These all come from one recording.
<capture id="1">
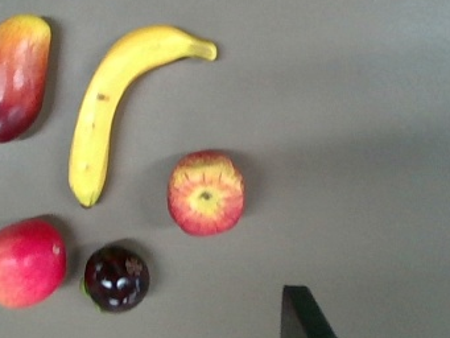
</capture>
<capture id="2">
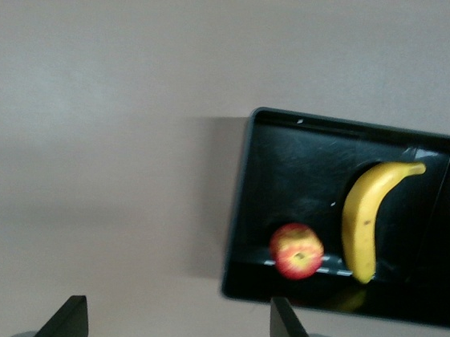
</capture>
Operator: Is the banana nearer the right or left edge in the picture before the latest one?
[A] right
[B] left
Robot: B
